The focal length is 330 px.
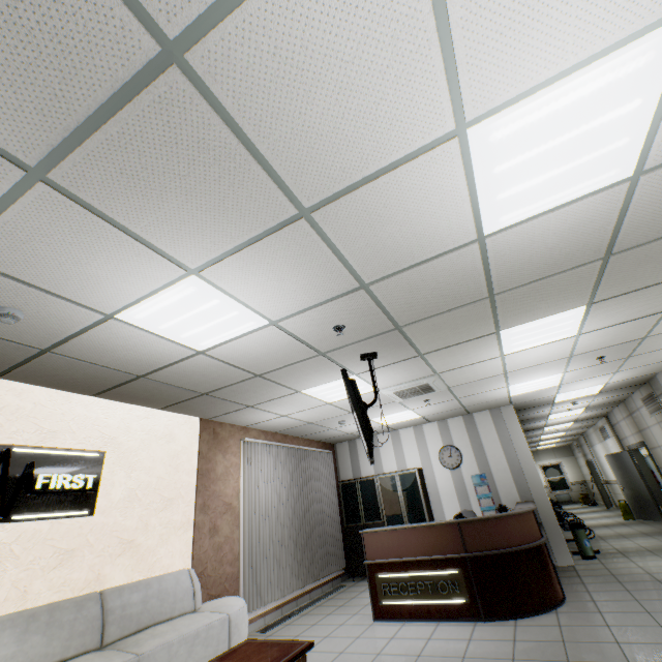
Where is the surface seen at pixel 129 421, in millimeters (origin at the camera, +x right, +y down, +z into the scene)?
(-2899, 1304, 4770)

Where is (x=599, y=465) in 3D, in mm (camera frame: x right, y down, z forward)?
(12646, 6359, 15594)

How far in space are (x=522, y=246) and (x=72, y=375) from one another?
4.83 metres

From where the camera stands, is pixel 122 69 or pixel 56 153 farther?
pixel 56 153

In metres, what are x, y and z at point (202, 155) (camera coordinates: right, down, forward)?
(-0.67, -0.92, 1.73)

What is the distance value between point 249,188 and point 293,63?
2.23 ft

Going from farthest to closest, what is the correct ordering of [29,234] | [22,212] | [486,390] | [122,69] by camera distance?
1. [486,390]
2. [29,234]
3. [22,212]
4. [122,69]

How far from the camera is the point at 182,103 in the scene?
1509mm

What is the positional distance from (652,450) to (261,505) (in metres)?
10.5

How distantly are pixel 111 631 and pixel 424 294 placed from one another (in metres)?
4.86

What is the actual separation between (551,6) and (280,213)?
5.12 ft

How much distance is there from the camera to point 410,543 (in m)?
5.20

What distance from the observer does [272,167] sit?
1851mm

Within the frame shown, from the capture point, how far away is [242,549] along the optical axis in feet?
18.9

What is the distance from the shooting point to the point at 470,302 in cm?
347

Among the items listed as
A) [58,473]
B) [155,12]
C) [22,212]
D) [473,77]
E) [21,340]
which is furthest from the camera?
[58,473]

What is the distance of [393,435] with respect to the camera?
30.5 ft

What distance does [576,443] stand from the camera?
19.0 metres

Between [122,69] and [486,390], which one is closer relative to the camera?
[122,69]

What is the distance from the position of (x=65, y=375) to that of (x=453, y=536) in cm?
562

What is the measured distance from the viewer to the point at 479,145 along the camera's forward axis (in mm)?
1877

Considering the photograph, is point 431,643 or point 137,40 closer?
point 137,40

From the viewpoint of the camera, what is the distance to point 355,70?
4.85ft
